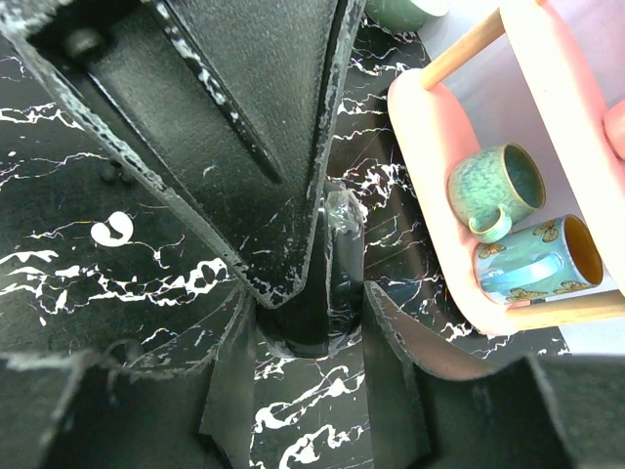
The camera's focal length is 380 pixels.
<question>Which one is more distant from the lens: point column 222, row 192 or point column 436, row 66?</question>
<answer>point column 436, row 66</answer>
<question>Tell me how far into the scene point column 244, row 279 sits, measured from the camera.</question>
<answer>10.1 cm</answer>
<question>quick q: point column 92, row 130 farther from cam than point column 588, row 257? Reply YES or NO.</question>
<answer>NO</answer>
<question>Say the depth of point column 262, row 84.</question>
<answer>8.1 cm</answer>
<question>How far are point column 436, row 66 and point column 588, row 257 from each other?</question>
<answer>31.6 cm</answer>
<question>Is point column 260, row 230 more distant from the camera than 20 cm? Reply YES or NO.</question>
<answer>NO</answer>
